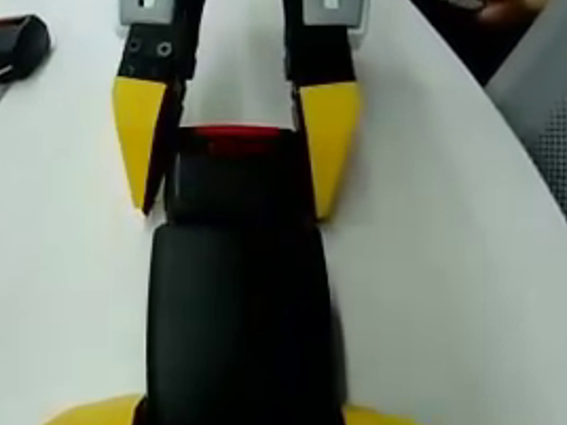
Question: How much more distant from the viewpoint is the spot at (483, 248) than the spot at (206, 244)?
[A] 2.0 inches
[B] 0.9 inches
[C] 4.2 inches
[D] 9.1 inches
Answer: [A] 2.0 inches

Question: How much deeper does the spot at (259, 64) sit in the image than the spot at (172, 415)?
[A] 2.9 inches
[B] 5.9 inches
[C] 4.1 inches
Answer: [B] 5.9 inches

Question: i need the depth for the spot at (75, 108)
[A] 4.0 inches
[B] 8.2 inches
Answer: [B] 8.2 inches

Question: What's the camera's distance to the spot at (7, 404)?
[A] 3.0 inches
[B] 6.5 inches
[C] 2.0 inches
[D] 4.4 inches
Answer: [D] 4.4 inches

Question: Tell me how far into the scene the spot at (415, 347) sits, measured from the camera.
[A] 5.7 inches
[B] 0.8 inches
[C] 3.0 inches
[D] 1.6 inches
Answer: [A] 5.7 inches

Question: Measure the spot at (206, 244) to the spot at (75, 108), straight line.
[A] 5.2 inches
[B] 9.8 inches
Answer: [A] 5.2 inches

